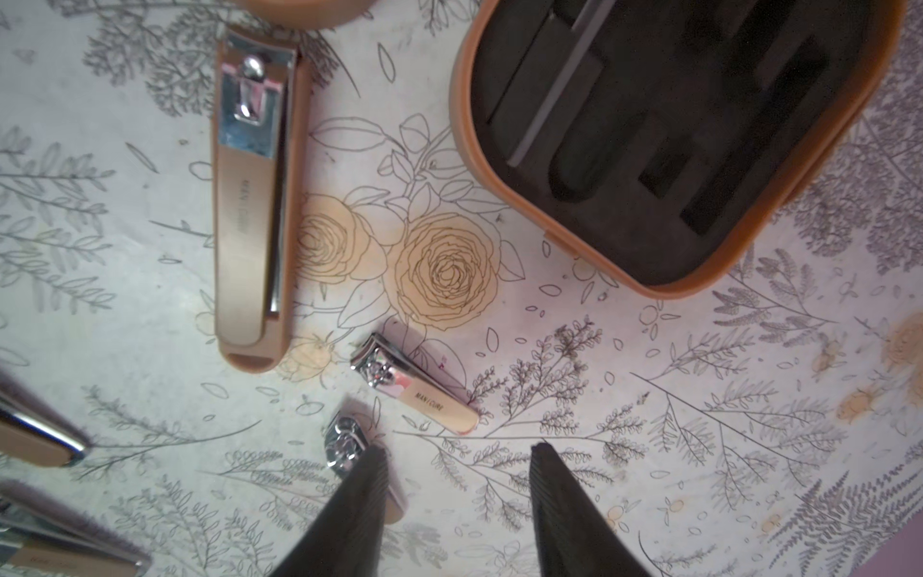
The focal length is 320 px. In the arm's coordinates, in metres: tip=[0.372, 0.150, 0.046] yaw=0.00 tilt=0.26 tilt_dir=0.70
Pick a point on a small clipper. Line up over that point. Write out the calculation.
Small clipper: pixel (415, 395)
Where the gripper would land: (443, 406)
Error right in the picture ≈ -0.010 m
Error up in the picture ≈ 0.007 m
Picture right, in the arm's axes = (cos(yaw), sin(yaw)) = (cos(0.00), sin(0.00)) = (1.000, 0.000)
Picture up, in the arm's axes = (-sin(yaw), cos(yaw)) = (0.000, 1.000)
Move = error right * picture right + error up * picture up = -0.010 * (1.000, 0.000) + 0.007 * (0.000, 1.000) = (-0.010, 0.007) m
New position = tip + move = (0.372, 0.150) + (-0.010, 0.007) = (0.362, 0.157) m
Length of the move = sqrt((-0.010)^2 + 0.007^2) = 0.012 m
Lined up before the move (within 0.02 m)? 0.012 < 0.02, so yes
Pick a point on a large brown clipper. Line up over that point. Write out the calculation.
Large brown clipper: pixel (253, 200)
Where the gripper would land: (443, 406)
Error right in the picture ≈ -0.051 m
Error up in the picture ≈ 0.070 m
Picture right, in the arm's axes = (cos(yaw), sin(yaw)) = (cos(0.00), sin(0.00)) = (1.000, 0.000)
Picture up, in the arm's axes = (-sin(yaw), cos(yaw)) = (0.000, 1.000)
Move = error right * picture right + error up * picture up = -0.051 * (1.000, 0.000) + 0.070 * (0.000, 1.000) = (-0.051, 0.070) m
New position = tip + move = (0.372, 0.150) + (-0.051, 0.070) = (0.321, 0.220) m
Length of the move = sqrt((-0.051)^2 + 0.070^2) = 0.087 m
Lined up before the move (within 0.02 m)? 0.087 >= 0.02, so no
